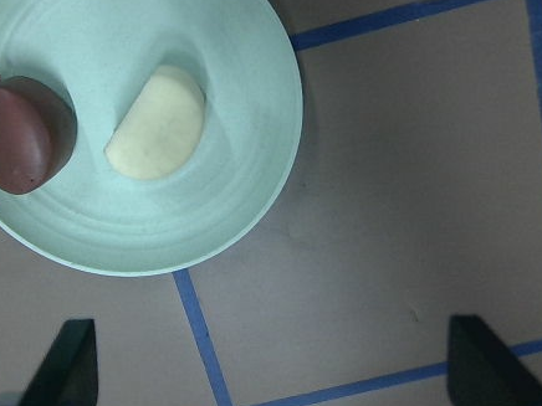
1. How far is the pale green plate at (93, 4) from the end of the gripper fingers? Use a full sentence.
The straight-line distance between the gripper tips and the pale green plate at (93, 4) is 22.2 cm.
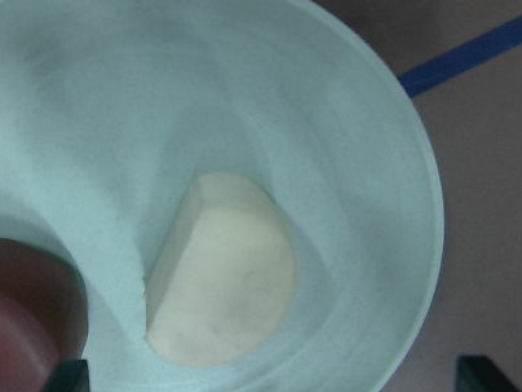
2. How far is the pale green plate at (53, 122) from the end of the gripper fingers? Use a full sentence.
The straight-line distance between the gripper tips and the pale green plate at (53, 122) is 10.8 cm.
